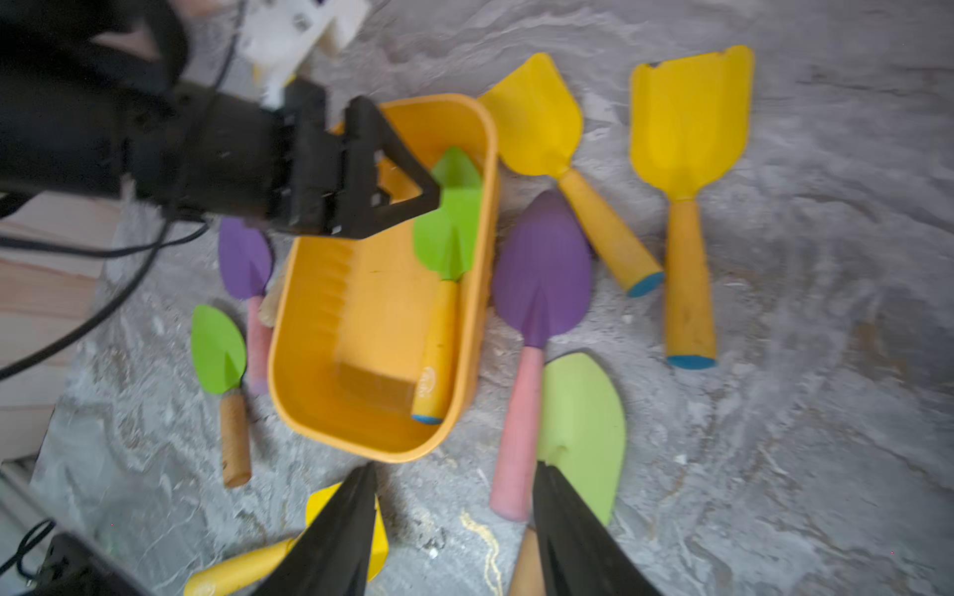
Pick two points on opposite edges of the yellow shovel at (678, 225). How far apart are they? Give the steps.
Real span ~ 19.8 cm
Edge pixels: (667, 353), (694, 57)
Span in the image = sqrt((694 - 667)**2 + (353 - 57)**2) = 297 px
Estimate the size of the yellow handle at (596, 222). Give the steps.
Real span ~ 10.6 cm
Edge pixels: (559, 177), (652, 289)
Span in the image = sqrt((652 - 559)**2 + (289 - 177)**2) = 146 px
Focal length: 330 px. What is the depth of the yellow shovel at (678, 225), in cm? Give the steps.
Distance = focal length * real span / span in the image = 330 * 19.8 / 297 = 22.0 cm
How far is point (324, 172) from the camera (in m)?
0.159
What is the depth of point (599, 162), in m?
0.270
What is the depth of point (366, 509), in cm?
8.5
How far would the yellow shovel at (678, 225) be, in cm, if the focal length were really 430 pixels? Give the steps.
Distance = focal length * real span / span in the image = 430 * 19.8 / 297 = 28.7 cm
